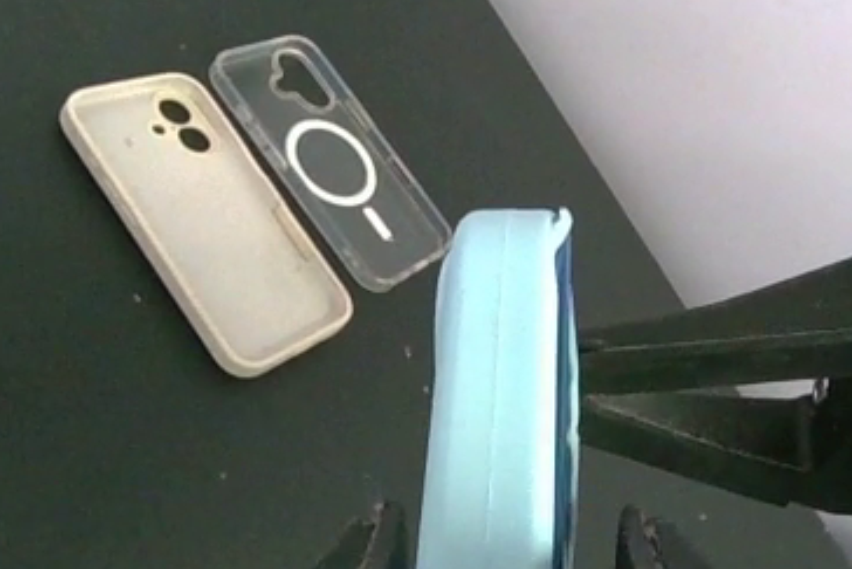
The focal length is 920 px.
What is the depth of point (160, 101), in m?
0.443
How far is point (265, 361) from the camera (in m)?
0.397
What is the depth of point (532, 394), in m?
0.088
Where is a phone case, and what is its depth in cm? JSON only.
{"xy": [209, 218], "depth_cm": 42.5}
